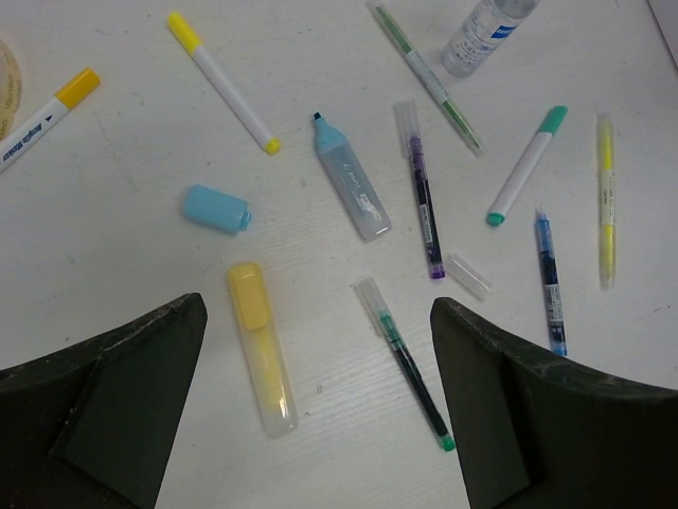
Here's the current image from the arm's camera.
Please verify whether the lens is less than 0.54 meters from point (244, 353). Yes or no? Yes.
Please verify whether the lens is less than 0.05 meters from point (120, 371). Yes or no? No.
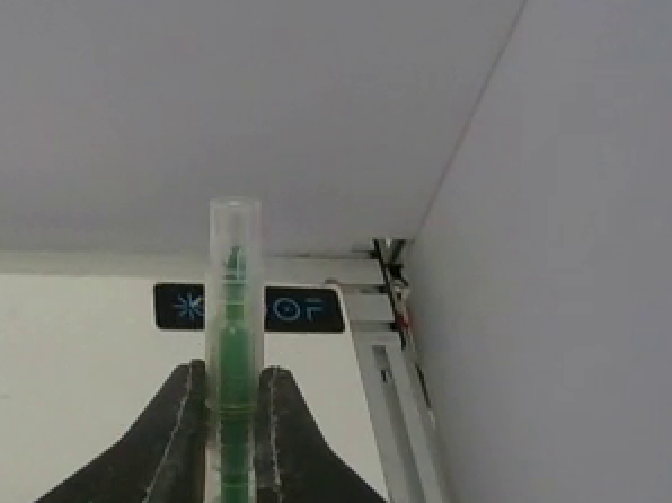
Please verify whether the lens is less than 0.77 meters from point (55, 30). Yes or no? Yes.
Please verify whether the lens is less than 0.4 meters from point (107, 199). Yes or no? No.
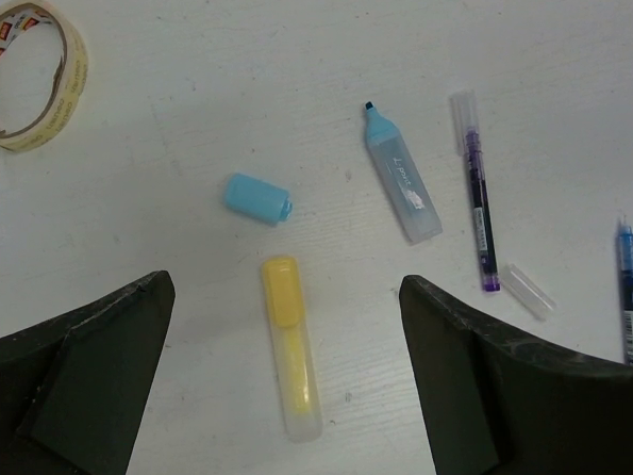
Please verify whether the lens is less than 0.12 meters from point (65, 228). Yes or no? No.
Please verify whether the lens is less than 0.7 meters from point (599, 245). Yes or no? Yes.
